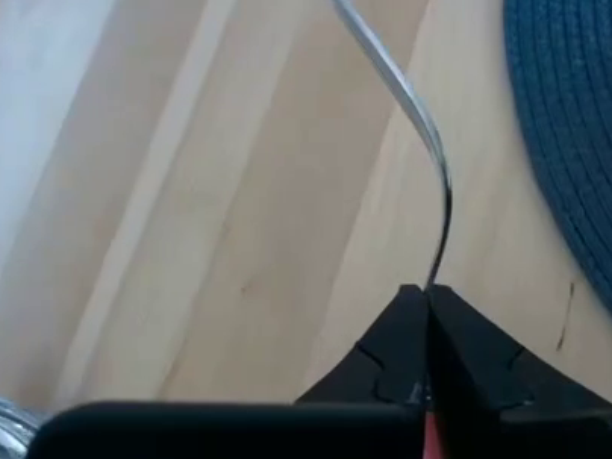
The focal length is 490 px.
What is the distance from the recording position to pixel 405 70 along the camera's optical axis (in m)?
0.175

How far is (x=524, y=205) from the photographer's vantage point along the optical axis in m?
0.151

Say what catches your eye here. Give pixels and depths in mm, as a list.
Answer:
- utensil (406, 93): 173 mm

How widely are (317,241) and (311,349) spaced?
37 millimetres

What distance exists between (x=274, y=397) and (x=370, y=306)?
44mm

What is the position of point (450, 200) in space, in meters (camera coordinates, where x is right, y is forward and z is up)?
(0.049, 0.160, 0.010)

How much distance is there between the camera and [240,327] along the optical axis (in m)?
0.177

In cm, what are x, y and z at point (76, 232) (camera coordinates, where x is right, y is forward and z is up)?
(-9.1, 21.1, -0.1)

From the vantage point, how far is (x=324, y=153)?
180 millimetres

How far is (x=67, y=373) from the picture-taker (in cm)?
19.8

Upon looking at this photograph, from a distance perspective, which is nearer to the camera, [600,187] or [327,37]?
[600,187]

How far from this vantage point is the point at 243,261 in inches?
7.19

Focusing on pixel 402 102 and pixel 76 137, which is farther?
pixel 76 137

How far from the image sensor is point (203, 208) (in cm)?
19.3

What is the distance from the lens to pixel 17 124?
0.236 m

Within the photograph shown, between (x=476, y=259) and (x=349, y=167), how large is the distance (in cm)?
5.5

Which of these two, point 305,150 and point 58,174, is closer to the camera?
point 305,150

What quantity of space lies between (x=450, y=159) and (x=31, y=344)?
0.576 ft
